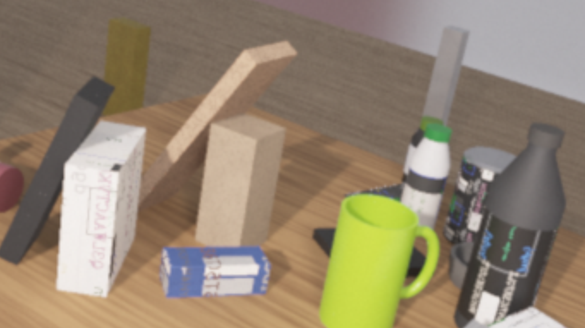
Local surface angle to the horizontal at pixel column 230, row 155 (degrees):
90
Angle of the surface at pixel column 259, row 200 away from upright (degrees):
0
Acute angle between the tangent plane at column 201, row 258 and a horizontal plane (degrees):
2
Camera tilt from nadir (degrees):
68
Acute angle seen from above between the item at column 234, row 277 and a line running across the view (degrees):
19
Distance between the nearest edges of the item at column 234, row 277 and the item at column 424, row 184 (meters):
0.228
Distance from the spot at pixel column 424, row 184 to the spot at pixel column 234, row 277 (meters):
0.280
